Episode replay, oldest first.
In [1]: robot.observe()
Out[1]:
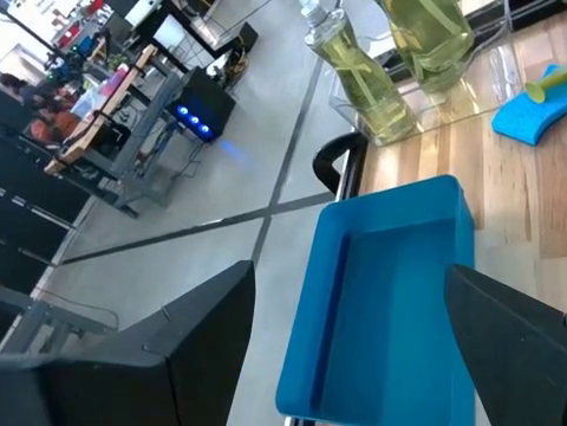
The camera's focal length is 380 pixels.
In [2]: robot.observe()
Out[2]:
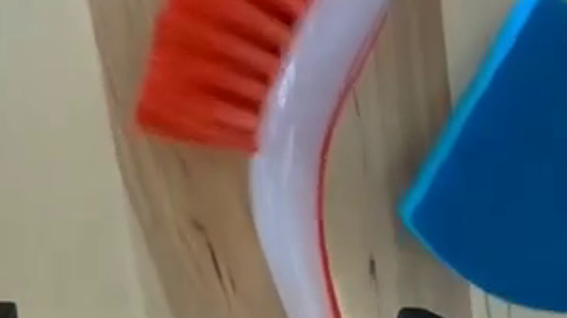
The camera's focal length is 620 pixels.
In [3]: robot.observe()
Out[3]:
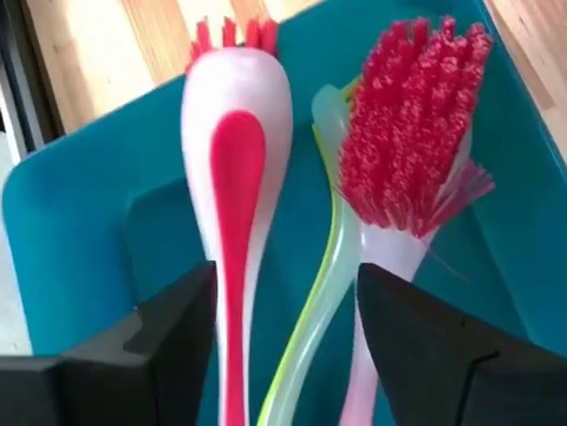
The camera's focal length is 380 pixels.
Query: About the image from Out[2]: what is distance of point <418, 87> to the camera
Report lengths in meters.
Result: 0.17 meters
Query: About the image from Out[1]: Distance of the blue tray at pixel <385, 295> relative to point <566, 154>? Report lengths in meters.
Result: 0.25 meters
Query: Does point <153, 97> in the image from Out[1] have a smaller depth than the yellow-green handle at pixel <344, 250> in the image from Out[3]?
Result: no
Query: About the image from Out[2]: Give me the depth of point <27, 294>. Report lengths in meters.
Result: 0.16 meters
